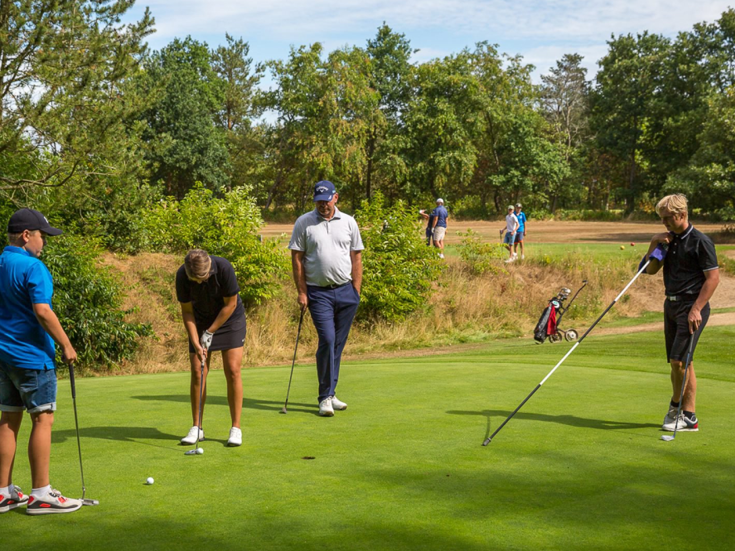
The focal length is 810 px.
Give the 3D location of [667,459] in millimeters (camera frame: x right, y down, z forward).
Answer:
(2122, 1306, 5860)

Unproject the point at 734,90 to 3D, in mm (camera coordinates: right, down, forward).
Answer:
(18978, -9562, 43101)

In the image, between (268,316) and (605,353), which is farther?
(268,316)

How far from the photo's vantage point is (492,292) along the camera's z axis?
87.0 ft

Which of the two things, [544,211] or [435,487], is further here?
[544,211]

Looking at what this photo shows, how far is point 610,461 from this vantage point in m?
5.82

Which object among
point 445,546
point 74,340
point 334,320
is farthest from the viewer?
point 74,340

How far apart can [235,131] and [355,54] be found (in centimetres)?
2310

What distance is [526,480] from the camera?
17.2 ft

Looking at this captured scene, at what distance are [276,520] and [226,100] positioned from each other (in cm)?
7147

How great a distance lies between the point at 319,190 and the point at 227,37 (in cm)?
7275

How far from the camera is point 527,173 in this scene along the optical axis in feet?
202

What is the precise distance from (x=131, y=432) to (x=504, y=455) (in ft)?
10.1

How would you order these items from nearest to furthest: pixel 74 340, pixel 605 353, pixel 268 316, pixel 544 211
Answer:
1. pixel 605 353
2. pixel 74 340
3. pixel 268 316
4. pixel 544 211

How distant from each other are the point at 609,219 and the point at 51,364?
5764cm

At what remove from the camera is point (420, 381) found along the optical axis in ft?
31.0

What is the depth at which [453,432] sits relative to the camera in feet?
21.8

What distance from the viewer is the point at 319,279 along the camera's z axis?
780 cm

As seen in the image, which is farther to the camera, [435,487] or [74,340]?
[74,340]

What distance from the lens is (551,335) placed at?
791 inches

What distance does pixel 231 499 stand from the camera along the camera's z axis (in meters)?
4.73

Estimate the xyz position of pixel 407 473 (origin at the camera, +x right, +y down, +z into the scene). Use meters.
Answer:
(0.26, 1.31, 5.39)

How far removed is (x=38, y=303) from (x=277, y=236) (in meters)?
24.4
